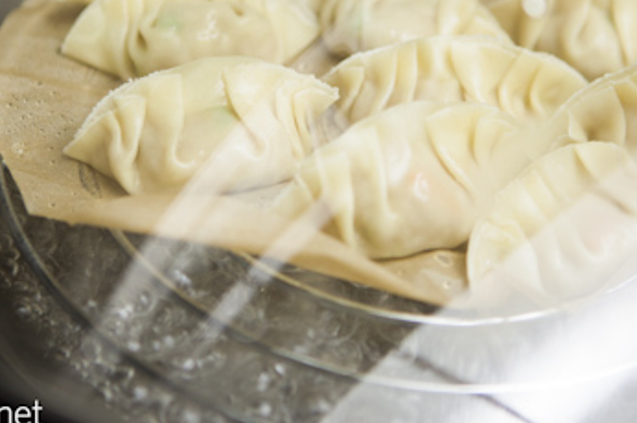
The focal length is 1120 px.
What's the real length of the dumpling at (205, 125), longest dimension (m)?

0.078 m

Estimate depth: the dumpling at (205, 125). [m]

0.319 m

